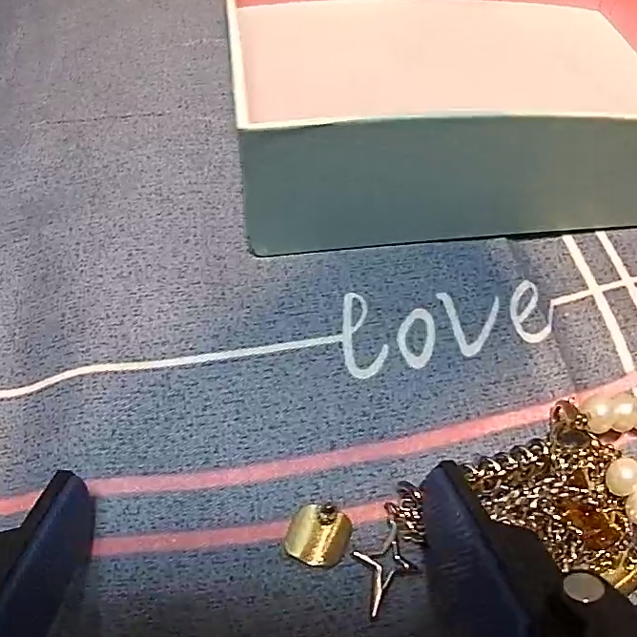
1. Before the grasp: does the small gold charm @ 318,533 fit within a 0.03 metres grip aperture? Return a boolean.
true
